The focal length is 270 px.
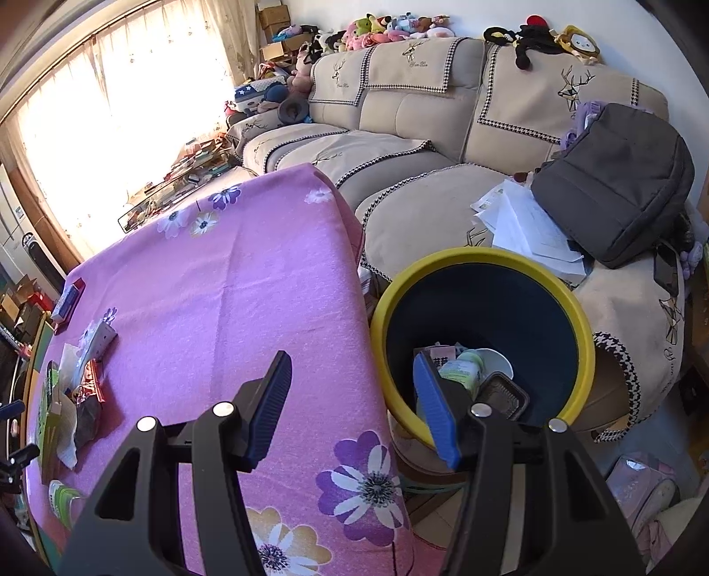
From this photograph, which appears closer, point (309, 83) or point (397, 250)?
point (397, 250)

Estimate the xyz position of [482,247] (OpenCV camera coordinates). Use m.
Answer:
(0.156, -0.050, 0.295)

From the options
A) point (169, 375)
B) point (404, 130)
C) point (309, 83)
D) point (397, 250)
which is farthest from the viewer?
point (309, 83)

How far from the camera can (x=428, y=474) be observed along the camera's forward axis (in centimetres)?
40.5

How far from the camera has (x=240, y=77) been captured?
193.5 centimetres

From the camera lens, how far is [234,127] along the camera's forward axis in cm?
171.8

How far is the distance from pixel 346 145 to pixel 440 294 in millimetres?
994

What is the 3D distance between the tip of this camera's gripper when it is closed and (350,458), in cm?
6.6

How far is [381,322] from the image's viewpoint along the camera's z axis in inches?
10.02

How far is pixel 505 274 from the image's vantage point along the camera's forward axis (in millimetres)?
288

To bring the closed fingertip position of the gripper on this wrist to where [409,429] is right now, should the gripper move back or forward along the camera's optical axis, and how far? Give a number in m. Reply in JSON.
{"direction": "forward", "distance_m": 0.058}

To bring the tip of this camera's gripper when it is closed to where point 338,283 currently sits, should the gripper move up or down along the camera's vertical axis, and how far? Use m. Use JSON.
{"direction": "up", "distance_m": 0.042}

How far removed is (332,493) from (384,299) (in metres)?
0.188

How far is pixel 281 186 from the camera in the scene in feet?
1.198

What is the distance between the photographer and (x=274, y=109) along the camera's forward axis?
1709 mm

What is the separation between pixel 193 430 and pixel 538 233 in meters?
0.602

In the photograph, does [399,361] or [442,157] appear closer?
[399,361]

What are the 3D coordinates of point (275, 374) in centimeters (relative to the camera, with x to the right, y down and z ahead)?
(-2.9, 3.2, 9.8)

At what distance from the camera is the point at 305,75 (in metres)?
1.638

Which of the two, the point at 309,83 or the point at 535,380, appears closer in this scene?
the point at 535,380

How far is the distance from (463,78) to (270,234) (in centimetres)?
111.7

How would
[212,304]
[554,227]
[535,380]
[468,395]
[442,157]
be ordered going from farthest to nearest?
1. [442,157]
2. [554,227]
3. [535,380]
4. [212,304]
5. [468,395]

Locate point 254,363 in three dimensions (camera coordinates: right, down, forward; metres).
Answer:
(-0.075, 0.057, 0.196)

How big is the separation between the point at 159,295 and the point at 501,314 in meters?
0.439

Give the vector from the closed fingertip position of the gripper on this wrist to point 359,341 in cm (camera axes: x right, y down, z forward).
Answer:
(0.5, 0.2, 6.9)

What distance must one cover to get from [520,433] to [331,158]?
1117mm

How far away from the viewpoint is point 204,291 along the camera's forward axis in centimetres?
26.2
